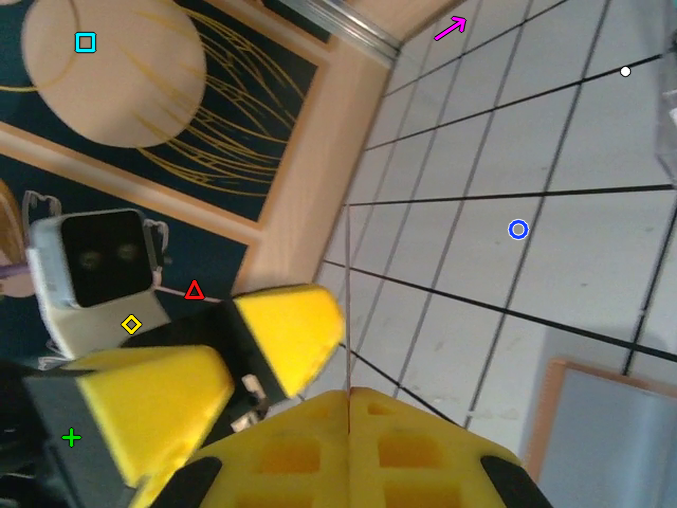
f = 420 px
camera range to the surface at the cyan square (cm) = 62
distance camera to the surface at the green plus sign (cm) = 12
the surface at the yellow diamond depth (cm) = 19
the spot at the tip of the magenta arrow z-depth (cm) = 56
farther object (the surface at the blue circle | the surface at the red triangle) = surface at the red triangle
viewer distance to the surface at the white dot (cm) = 31
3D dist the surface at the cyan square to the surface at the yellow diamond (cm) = 63
